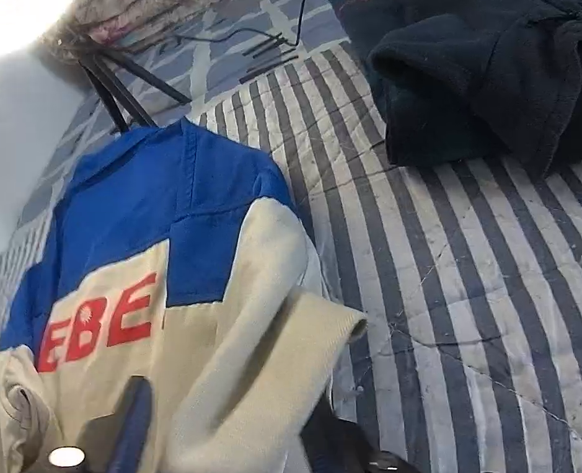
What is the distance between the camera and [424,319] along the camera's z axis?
6.94 inches

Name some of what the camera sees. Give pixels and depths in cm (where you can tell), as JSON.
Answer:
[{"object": "yoke", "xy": [152, 201], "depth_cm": 33.4}, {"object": "dark garment", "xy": [524, 53]}, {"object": "bed cover", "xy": [524, 351], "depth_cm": 14.8}]

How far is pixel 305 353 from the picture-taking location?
11.2 centimetres

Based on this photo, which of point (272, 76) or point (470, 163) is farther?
point (272, 76)

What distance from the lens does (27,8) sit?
34.2 cm

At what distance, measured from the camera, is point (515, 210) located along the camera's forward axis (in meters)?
0.19

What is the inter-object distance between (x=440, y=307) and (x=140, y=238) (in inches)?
9.92

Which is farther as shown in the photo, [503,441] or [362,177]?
[362,177]

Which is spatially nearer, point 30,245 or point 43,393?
point 43,393

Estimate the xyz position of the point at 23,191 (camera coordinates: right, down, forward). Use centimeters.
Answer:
(-58.8, -11.8, 68.8)

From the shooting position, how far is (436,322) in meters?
0.17

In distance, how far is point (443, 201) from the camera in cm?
21.3

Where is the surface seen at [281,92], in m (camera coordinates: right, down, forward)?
(-0.005, -0.141, 0.354)

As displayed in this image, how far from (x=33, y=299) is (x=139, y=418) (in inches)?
13.66

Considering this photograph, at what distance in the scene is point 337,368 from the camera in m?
0.18

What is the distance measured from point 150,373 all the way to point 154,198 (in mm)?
173

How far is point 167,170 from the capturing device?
0.35 meters

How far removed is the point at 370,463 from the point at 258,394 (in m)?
0.04
